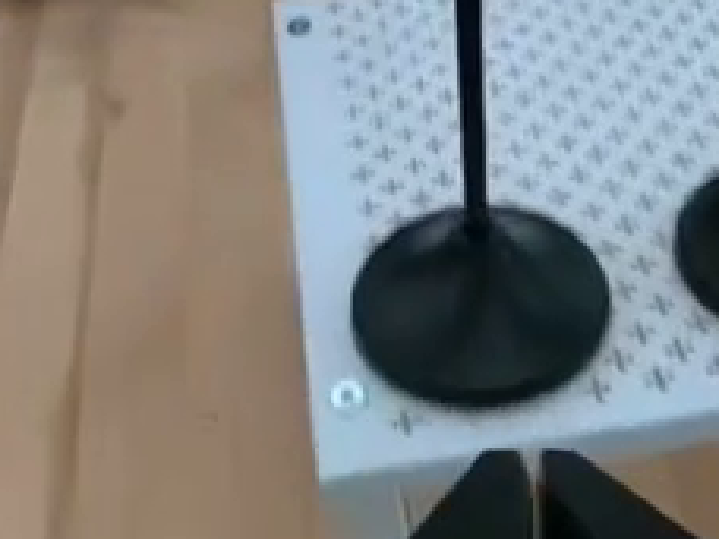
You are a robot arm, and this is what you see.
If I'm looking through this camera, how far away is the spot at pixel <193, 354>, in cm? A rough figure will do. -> 45 centimeters
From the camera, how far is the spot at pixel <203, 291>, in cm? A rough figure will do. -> 48 centimeters
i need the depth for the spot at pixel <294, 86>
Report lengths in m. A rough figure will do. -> 0.35 meters
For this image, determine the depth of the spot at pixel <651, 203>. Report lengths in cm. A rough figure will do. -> 29 centimeters
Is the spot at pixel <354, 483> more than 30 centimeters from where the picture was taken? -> Nope
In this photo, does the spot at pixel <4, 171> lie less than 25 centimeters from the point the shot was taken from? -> Nope
